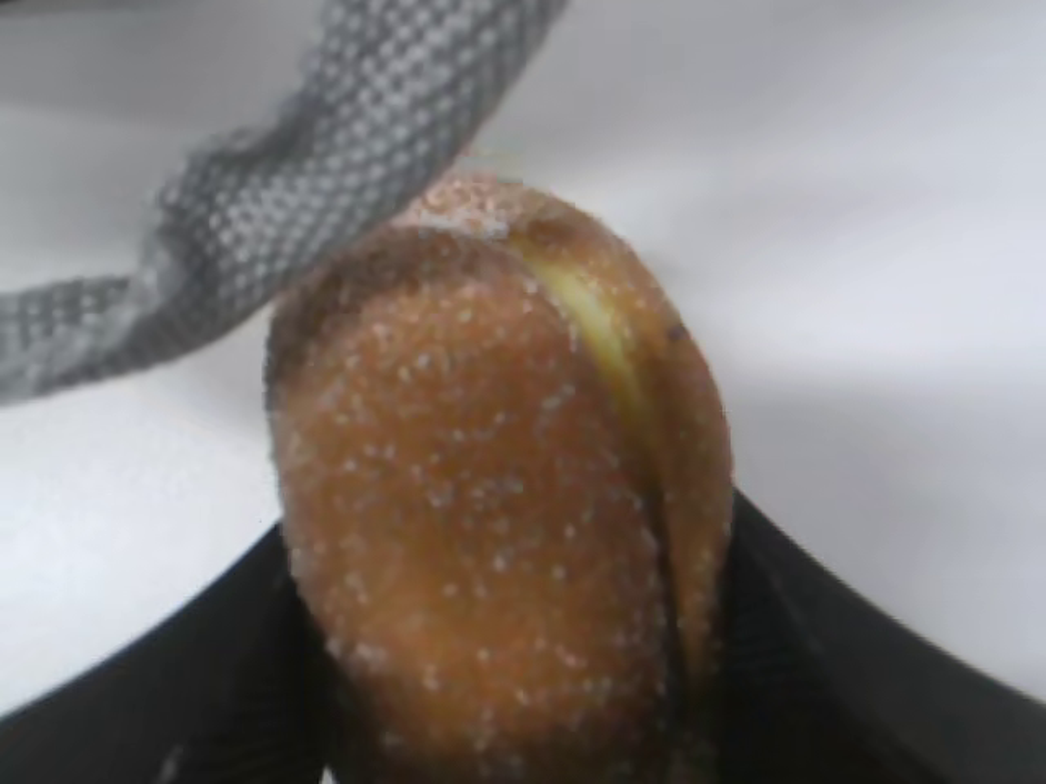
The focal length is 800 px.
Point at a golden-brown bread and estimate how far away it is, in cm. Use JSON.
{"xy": [502, 449], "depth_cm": 7.7}
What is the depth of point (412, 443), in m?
0.08
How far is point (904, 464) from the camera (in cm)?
16.8
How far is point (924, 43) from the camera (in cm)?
19.0
